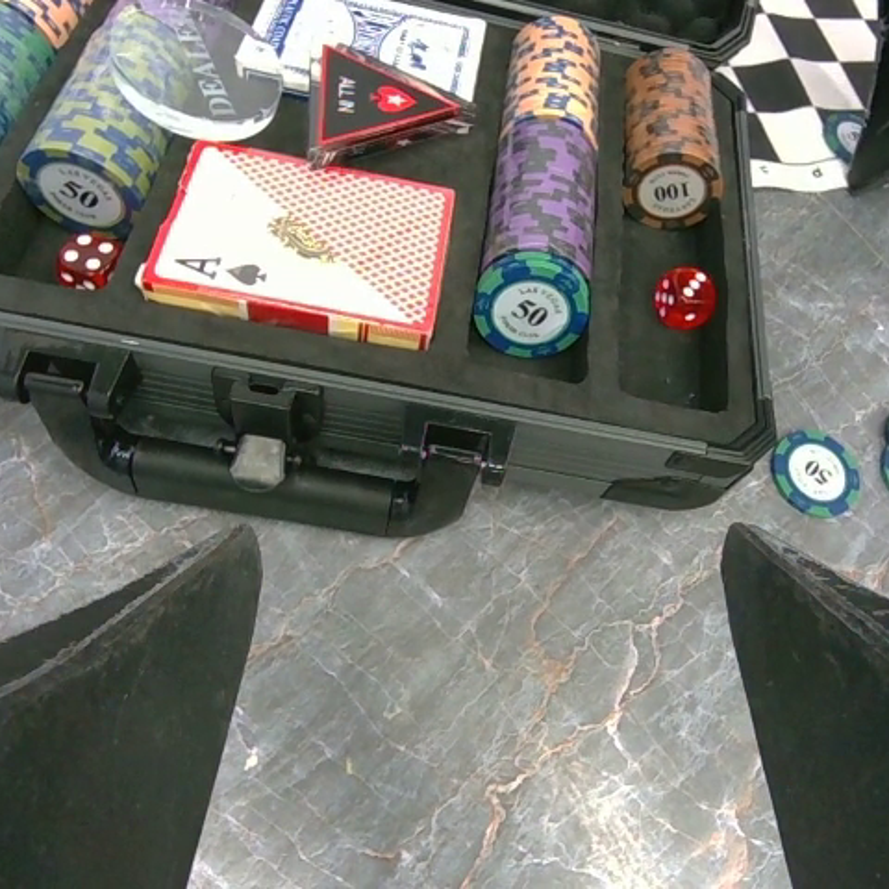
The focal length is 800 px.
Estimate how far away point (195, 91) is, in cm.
27.1
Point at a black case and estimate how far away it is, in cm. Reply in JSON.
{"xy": [197, 406], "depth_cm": 26.2}
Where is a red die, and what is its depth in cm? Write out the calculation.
Position in the image: (682, 295)
Edge pixels: (654, 298), (715, 298)
Size in pixels = 715 - 654 = 61 px
Real size ≈ 2.3 cm
Distance from the camera = focal length · real size / size in pixels = 800 · 2.3 / 61 = 30.2 cm
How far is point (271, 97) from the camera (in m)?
0.284
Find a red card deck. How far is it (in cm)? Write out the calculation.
Position in the image: (300, 249)
Edge pixels: (169, 218), (442, 271)
Size in pixels = √((442 - 169)² + (271 - 218)²) = 278 px
Real size ≈ 8.9 cm
Distance from the camera = focal length · real size / size in pixels = 800 · 8.9 / 278 = 25.6 cm
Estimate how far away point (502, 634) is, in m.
0.290
